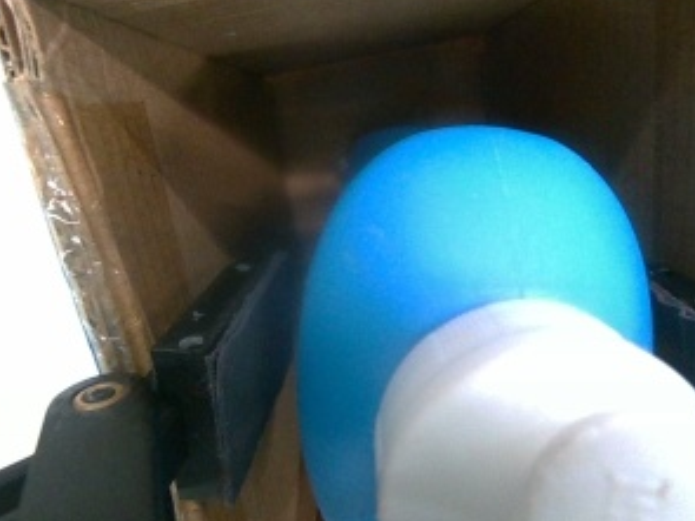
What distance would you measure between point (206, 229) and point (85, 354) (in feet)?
0.638

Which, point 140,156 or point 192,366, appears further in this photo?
point 140,156

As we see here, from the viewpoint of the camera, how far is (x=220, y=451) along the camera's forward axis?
6.9 centimetres

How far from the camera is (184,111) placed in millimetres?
112

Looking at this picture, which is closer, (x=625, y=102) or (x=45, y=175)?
(x=45, y=175)

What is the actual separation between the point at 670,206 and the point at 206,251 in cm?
8.8

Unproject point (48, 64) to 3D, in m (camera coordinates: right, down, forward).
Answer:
(-0.037, -0.024, 0.066)

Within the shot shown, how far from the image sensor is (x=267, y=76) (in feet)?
0.696

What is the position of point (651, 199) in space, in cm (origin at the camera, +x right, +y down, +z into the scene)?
(6.2, -1.3, 9.9)

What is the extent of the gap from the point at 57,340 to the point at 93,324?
0.220 metres

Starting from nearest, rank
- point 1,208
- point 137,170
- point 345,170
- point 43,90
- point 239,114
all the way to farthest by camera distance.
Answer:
point 43,90 < point 137,170 < point 239,114 < point 345,170 < point 1,208

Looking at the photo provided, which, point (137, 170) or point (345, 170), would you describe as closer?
point (137, 170)

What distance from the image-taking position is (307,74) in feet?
0.709

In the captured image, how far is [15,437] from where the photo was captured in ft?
0.943

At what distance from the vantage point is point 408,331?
64 millimetres

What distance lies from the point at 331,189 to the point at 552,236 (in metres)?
0.169

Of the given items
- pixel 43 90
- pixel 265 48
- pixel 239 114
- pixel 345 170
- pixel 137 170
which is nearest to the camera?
pixel 43 90

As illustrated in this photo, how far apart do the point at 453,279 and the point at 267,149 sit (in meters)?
0.145

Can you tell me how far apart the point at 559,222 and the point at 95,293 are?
64mm

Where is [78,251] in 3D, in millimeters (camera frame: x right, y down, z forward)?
(-35, -1, 71)

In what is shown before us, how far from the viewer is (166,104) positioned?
0.103m

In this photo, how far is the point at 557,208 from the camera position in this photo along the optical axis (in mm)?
67

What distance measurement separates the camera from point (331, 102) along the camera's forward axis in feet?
0.719
